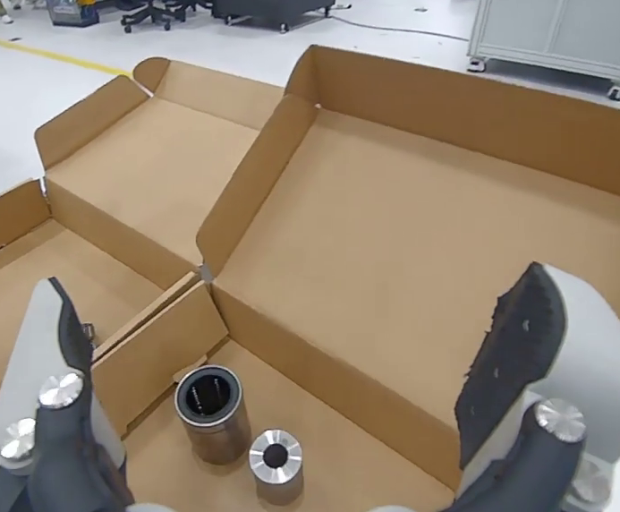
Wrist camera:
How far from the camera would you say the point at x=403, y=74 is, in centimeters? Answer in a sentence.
The range from the camera to the point at x=403, y=74 is 35 cm.

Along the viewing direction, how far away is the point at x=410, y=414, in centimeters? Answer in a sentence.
Along the camera's viewing axis, the point at x=410, y=414 is 32 cm out.

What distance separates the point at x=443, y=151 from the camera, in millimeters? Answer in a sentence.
In camera coordinates, the point at x=443, y=151 has a depth of 364 mm.

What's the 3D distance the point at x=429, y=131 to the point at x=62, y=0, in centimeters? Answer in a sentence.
The actual distance between the point at x=429, y=131 and the point at x=62, y=0 is close to 463 cm.

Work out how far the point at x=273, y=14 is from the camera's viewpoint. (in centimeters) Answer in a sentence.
The estimated depth of the point at x=273, y=14 from the camera is 335 cm.

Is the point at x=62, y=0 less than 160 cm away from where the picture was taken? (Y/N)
N.

